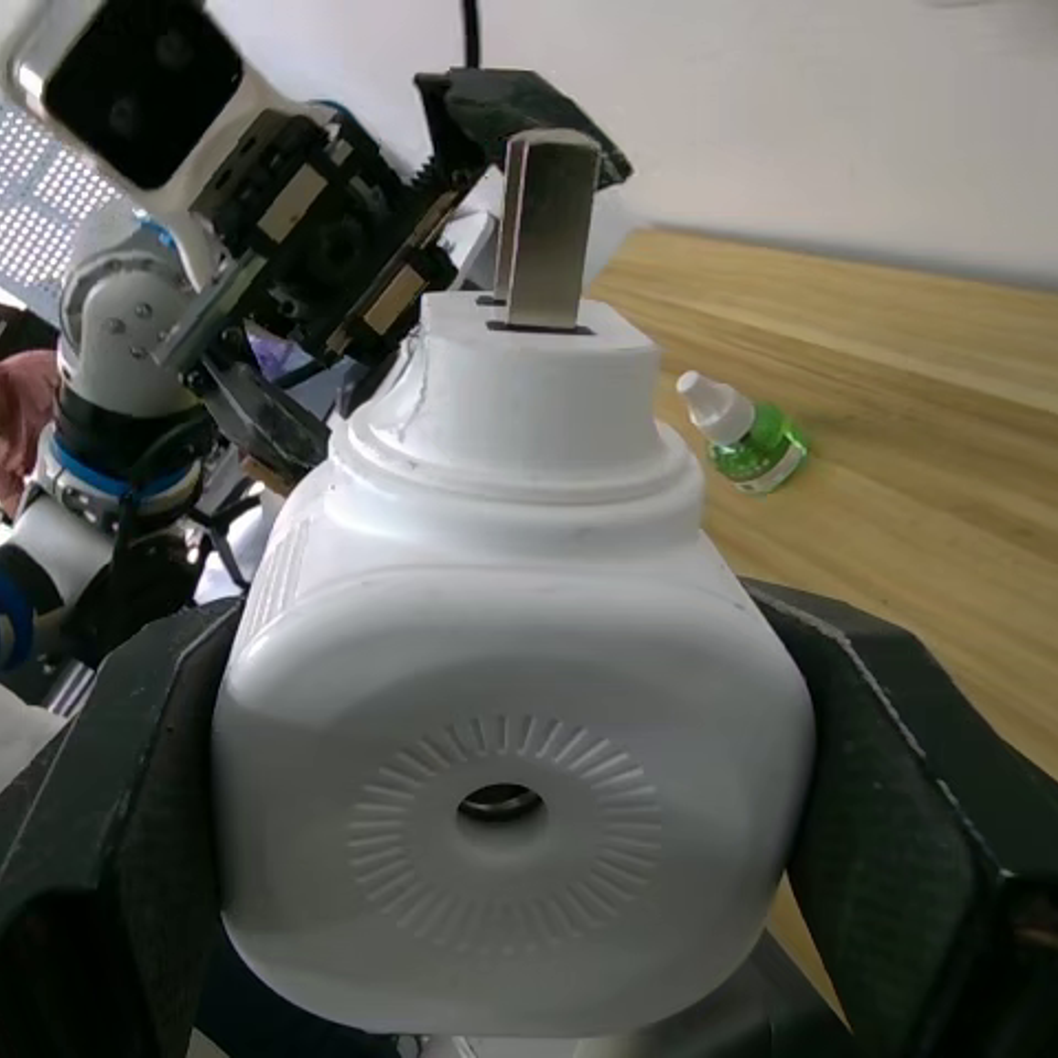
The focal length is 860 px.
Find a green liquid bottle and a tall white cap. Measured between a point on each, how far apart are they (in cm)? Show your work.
Green liquid bottle: at (754, 441), depth ≈ 43.1 cm
Tall white cap: at (719, 408), depth ≈ 42.6 cm
Gap across the image ≈ 2.5 cm
Depth gap = 43.1 - 42.6 = 0.5 cm
Total distance = √(gap across the image² + depth gap²) = √(2.5² + 0.5²) = 2.5 cm
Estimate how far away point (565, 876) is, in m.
0.08
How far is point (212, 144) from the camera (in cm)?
19.4
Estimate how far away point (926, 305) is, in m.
0.42
